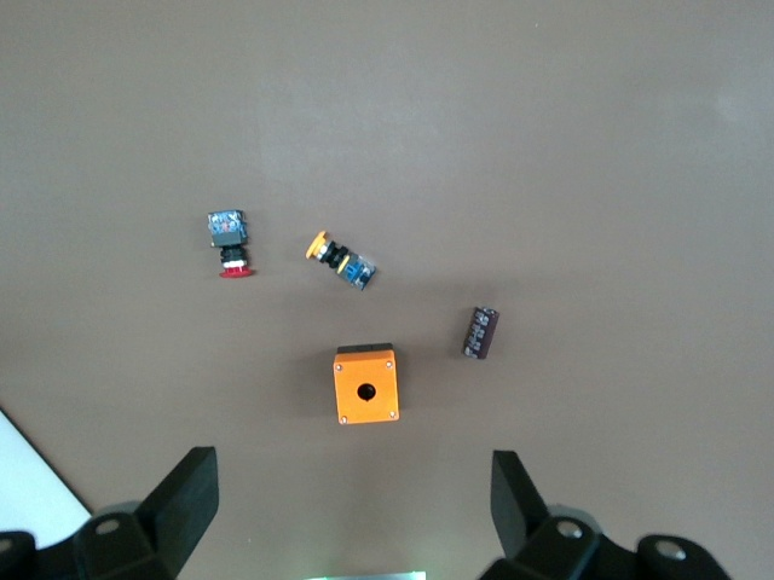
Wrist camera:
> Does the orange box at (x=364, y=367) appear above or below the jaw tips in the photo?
above
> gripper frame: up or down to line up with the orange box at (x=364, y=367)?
down
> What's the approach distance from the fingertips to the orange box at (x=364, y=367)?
15 in
